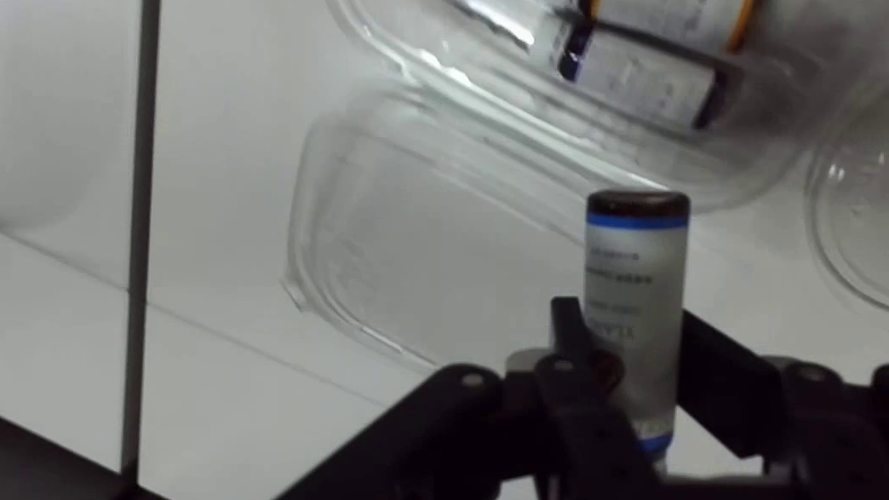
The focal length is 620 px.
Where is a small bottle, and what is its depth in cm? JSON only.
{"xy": [637, 284], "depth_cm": 14.2}
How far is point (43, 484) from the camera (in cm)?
48.4
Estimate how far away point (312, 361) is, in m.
0.383
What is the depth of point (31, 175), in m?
0.375
